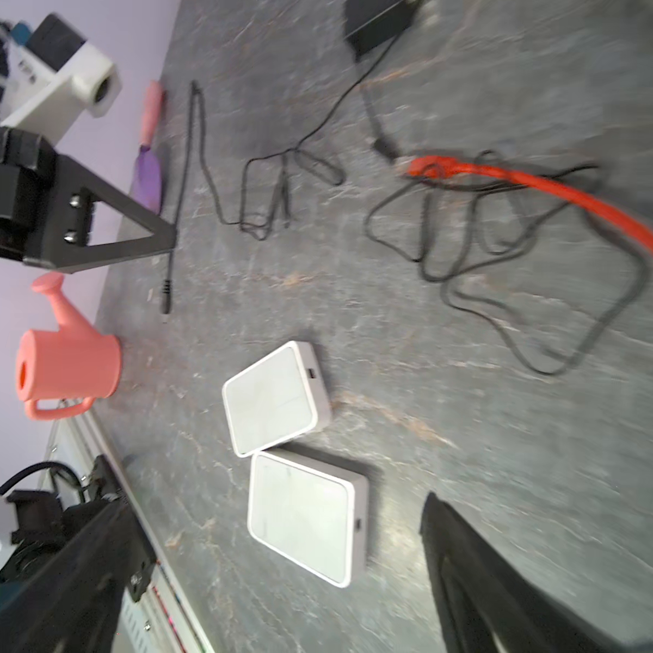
Operator: For someone standing opposite the camera and facing it, is the small port at pixel column 311, row 373 to their right or left of the plug at pixel column 166, row 291?
Robot: left
Operator: Measuring the plug at pixel column 166, row 291's sideways offset from the gripper along the camera's left-to-right axis, is it negative or positive?
Robot: negative
